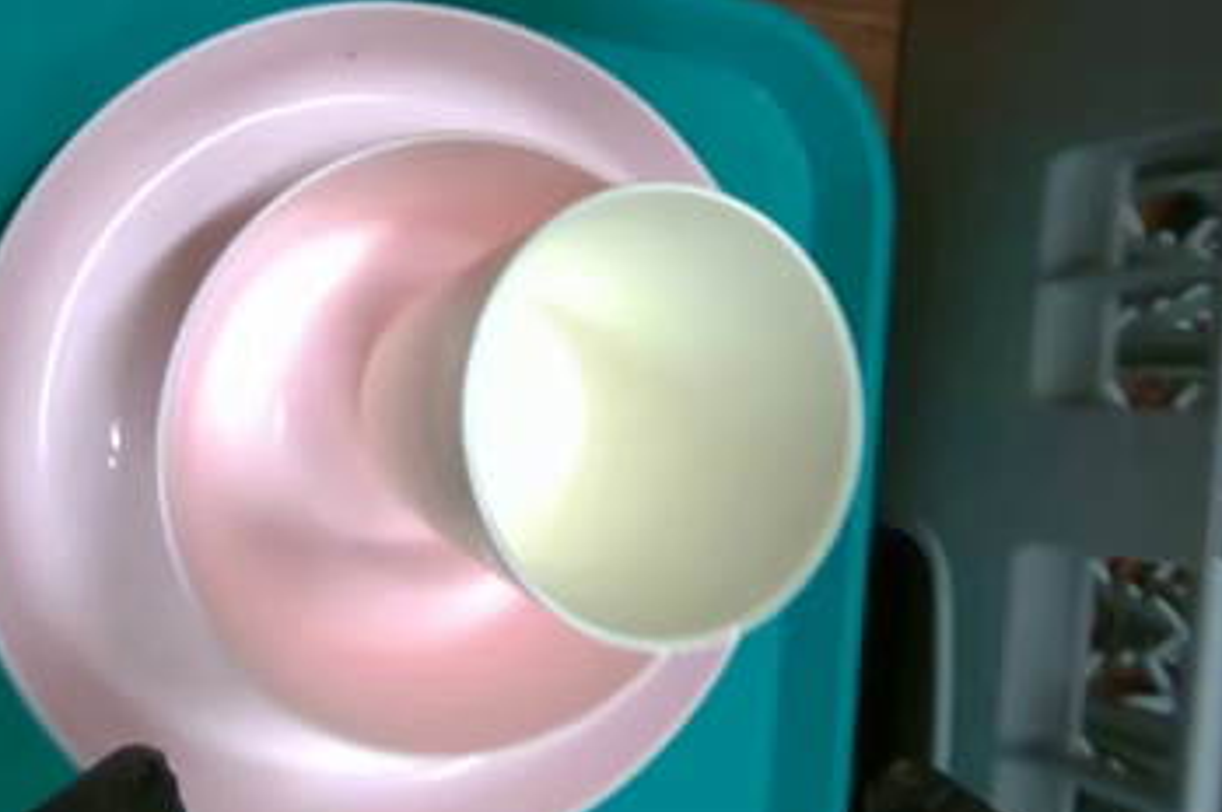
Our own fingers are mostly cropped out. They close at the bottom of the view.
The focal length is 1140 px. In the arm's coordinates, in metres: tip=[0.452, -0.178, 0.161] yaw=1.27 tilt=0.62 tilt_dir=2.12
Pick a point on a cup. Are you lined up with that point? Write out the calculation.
Cup: at (530, 414)
Where the gripper would land if lowered straight down: (203, 558)
Offset right in the picture ≈ 0.073 m
Offset up in the picture ≈ 0.030 m
Picture right, in the arm's axes = (cos(yaw), sin(yaw)) = (cos(1.27), sin(1.27)) = (0.296, 0.955)
Picture up, in the arm's axes = (-sin(yaw), cos(yaw)) = (-0.955, 0.296)
Move = offset right * picture right + offset up * picture up = 0.073 * (0.296, 0.955) + 0.030 * (-0.955, 0.296) = (-0.007, 0.079) m
Goal = tip + move = (0.452, -0.178) + (-0.007, 0.079) = (0.445, -0.099) m
Length of the move = sqrt((-0.007)^2 + 0.079^2) = 0.079 m
Lined up (within 0.02 m)? 0.079 >= 0.02, so no
